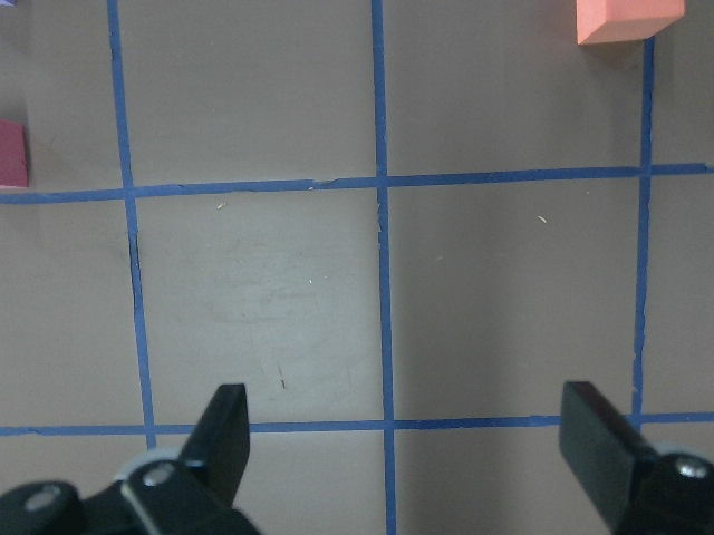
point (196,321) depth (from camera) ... 50.9 centimeters.
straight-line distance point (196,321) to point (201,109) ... 20.1 centimeters.
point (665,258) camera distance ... 48.4 centimeters.
